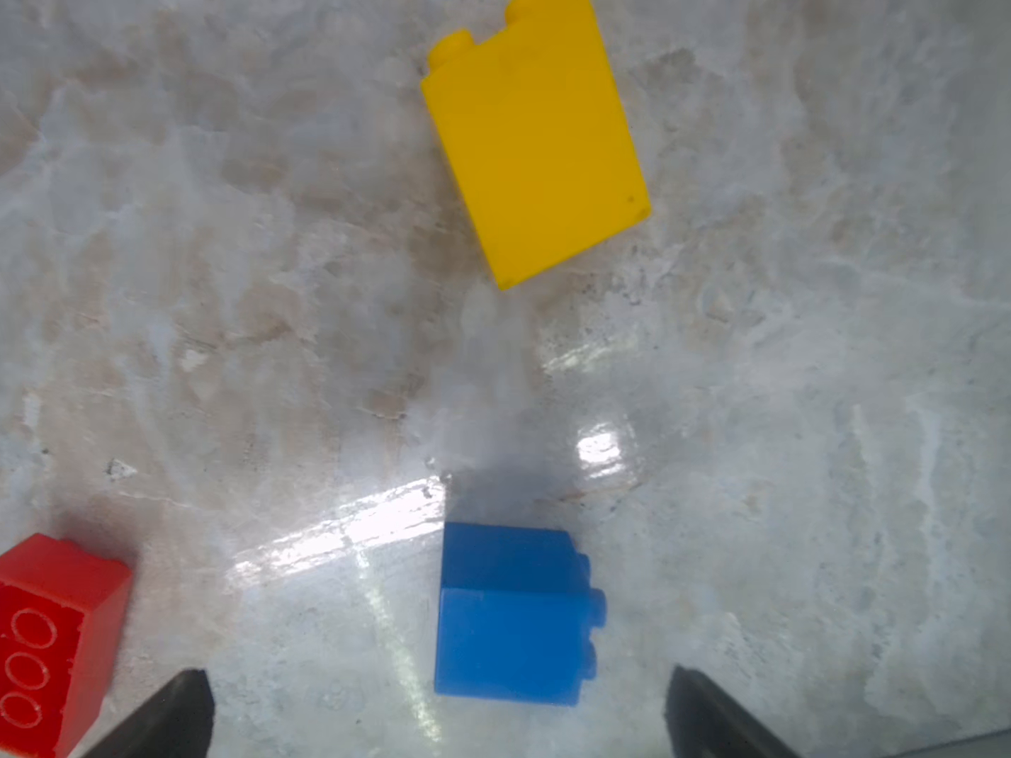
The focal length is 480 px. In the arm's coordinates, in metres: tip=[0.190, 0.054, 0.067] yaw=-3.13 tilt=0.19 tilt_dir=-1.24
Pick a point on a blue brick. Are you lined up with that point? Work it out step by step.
Blue brick: at (513, 618)
Going straight down, the gripper lands at: (441, 610)
Error right in the image ≈ 0.018 m
Error up in the image ≈ -0.002 m
Image right, in the arm's axes = (cos(yaw), sin(yaw)) = (cos(-3.13), sin(-3.13)) = (-1.000, -0.012)
Image up, in the arm's axes = (-sin(yaw), cos(yaw)) = (0.012, -1.000)
Move = error right * image right + error up * image up = 0.018 * (-1.000, -0.012) + (-0.002) * (0.012, -1.000) = (-0.018, 0.002) m
Target = tip + move = (0.190, 0.054) + (-0.018, 0.002) = (0.172, 0.056) m
Length of the move = sqrt((-0.018)^2 + 0.002^2) = 0.018 m
Lined up (within 0.02 m)? 0.018 < 0.02, so yes
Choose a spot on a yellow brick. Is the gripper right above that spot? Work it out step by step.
Yellow brick: at (534, 140)
Going straight down, the gripper lands at: (441, 610)
Error right in the image ≈ 0.017 m
Error up in the image ≈ 0.097 m
Image right, in the arm's axes = (cos(yaw), sin(yaw)) = (cos(-3.13), sin(-3.13)) = (-1.000, -0.012)
Image up, in the arm's axes = (-sin(yaw), cos(yaw)) = (0.012, -1.000)
Move = error right * image right + error up * image up = 0.017 * (-1.000, -0.012) + 0.097 * (0.012, -1.000) = (-0.016, -0.097) m
Target = tip + move = (0.190, 0.054) + (-0.016, -0.097) = (0.174, -0.043) m
Length of the move = sqrt((-0.016)^2 + (-0.097)^2) = 0.098 m
Lined up (within 0.02 m)? 0.098 >= 0.02, so no
